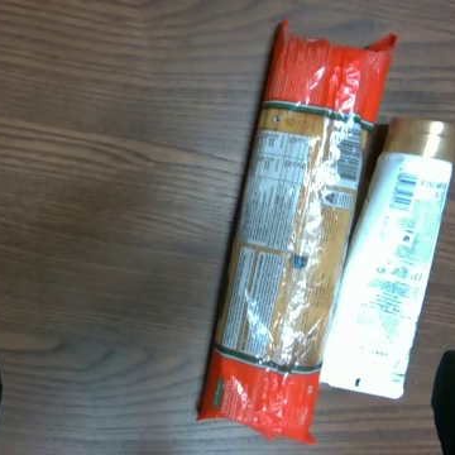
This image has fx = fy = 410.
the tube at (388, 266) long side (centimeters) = 21.0
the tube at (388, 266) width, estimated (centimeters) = 5.7
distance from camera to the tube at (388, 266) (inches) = 11.8
